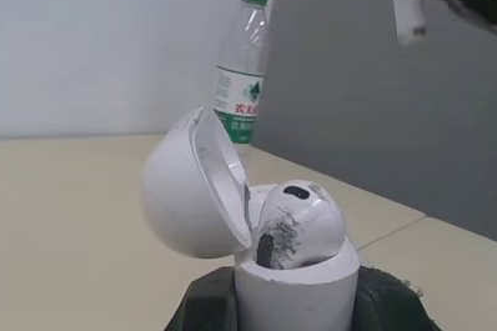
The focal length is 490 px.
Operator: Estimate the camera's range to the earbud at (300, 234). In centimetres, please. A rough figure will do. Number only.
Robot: 8
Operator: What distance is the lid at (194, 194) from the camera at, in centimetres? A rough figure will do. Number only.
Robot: 7
